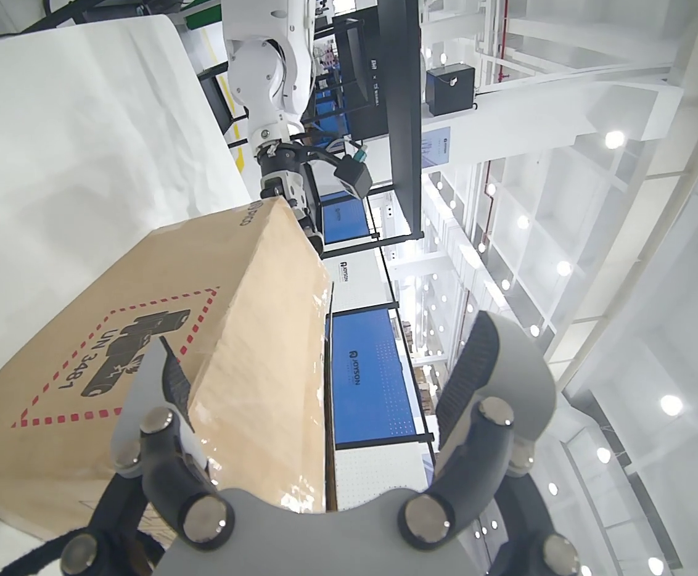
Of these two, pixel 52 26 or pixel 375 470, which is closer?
pixel 52 26

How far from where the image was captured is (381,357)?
2.854 metres

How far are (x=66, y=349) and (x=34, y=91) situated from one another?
0.235 metres

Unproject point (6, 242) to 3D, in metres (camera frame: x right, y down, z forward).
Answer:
(-0.250, -0.035, 0.188)

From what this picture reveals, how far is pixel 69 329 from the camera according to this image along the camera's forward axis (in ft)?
0.651

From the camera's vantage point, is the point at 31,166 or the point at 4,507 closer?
the point at 4,507

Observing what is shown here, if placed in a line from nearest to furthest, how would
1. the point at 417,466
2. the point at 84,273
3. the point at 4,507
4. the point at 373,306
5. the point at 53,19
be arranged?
the point at 4,507
the point at 84,273
the point at 53,19
the point at 417,466
the point at 373,306

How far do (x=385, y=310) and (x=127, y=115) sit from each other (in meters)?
2.978

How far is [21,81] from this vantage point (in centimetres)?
21.4

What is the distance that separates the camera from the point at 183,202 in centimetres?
42.7

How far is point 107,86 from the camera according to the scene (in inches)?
12.41

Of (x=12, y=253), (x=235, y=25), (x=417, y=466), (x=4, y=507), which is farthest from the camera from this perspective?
(x=417, y=466)

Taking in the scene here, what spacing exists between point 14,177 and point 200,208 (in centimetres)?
27.7

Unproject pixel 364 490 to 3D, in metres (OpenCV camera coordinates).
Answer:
(0.100, 1.534, 2.133)

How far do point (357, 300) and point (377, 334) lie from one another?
478mm

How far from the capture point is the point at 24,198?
20.7cm

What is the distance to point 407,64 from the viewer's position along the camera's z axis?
708 mm

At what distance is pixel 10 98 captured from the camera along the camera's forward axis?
8.03 inches

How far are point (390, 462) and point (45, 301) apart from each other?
2.509 meters

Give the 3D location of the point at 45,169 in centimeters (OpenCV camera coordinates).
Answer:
(-26.0, -10.2, 22.8)

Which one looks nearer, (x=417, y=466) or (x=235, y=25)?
(x=235, y=25)

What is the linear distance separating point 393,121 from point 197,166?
724mm

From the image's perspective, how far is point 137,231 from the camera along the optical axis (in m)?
0.324
